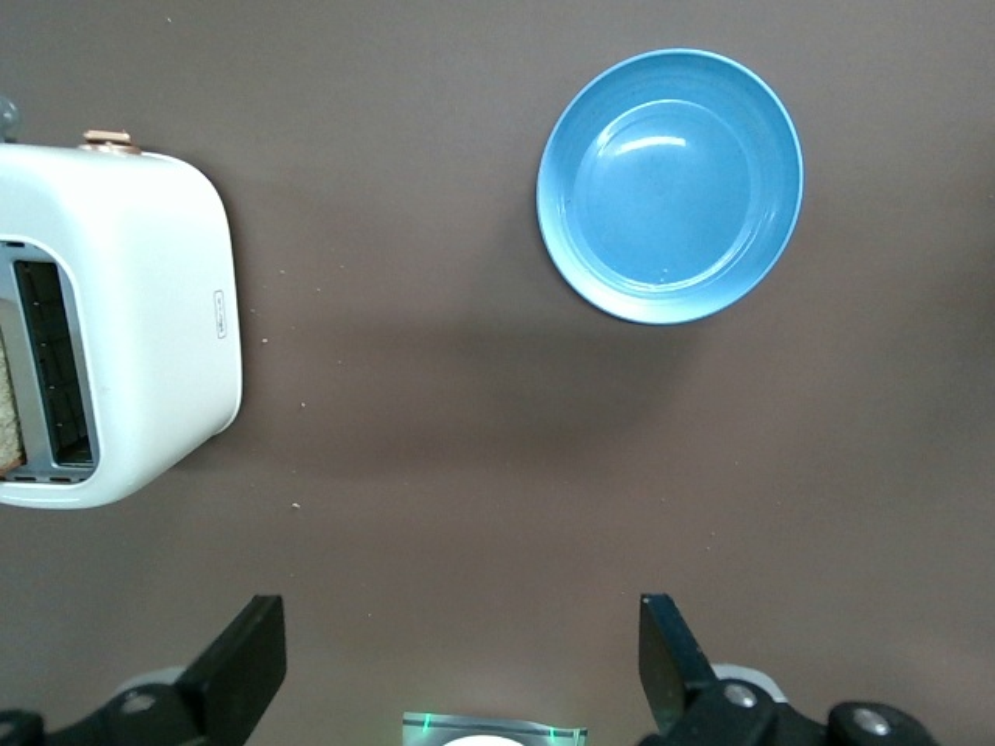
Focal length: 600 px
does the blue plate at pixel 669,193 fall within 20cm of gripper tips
No.
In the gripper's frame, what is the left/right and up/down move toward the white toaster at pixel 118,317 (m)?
The sideways and vertical offset from the gripper's axis to the white toaster at pixel 118,317 is 0.217m to the left and 0.082m up.
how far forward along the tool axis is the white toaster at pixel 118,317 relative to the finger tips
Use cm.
19.6cm from the fingertips.
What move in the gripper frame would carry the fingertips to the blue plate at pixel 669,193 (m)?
In the end effector's own frame, reaching the blue plate at pixel 669,193 takes a move of 0.140m to the right, 0.180m up and 0.322m forward.
